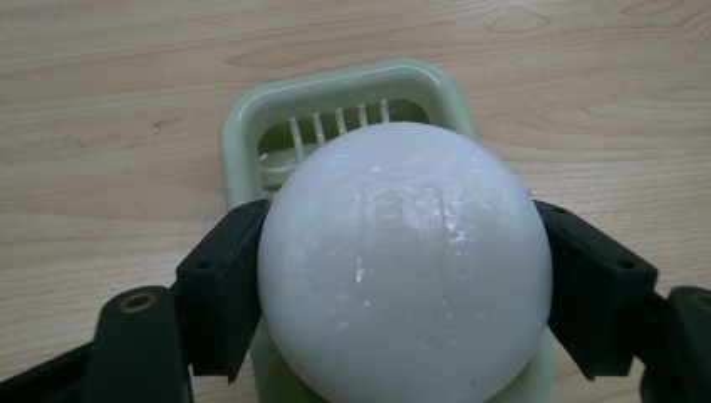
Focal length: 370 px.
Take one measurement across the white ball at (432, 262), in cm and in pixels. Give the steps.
True span ~ 6.2 cm
Edge pixels: (259, 262), (550, 262)
Span in the image = 550 - 259 = 291 px
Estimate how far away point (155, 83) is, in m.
0.162
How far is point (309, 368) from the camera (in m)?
0.069
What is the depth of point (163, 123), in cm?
15.6
